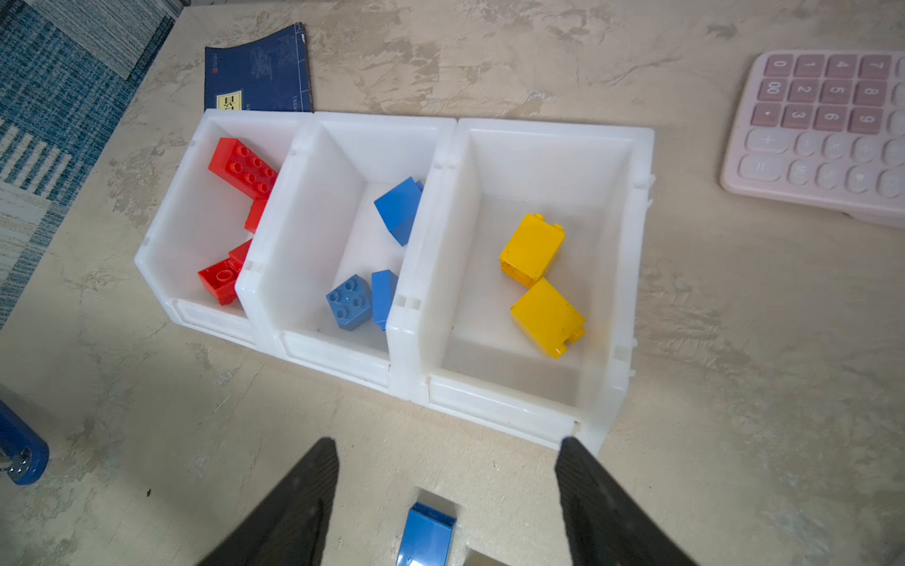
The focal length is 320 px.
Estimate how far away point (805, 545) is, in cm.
18.0
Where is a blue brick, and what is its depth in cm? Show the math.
Position in the image: (350, 297)
Edges: (334, 316), (370, 290)
Span in pixels = √((370 - 334)² + (316 - 290)²) = 44 px
Physical span ≈ 3.5 cm
Depth = focal length × physical span / span in pixels = 320 × 3.5 / 44 = 25.5 cm
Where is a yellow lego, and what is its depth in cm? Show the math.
Position in the image: (545, 315)
Edges: (524, 295), (571, 343)
Span in pixels = √((571 - 524)² + (343 - 295)²) = 67 px
Physical span ≈ 4.3 cm
Depth = focal length × physical span / span in pixels = 320 × 4.3 / 67 = 20.5 cm
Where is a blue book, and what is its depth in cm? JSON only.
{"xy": [256, 75], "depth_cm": 39.6}
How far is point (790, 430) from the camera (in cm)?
19.5
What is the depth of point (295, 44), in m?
0.400
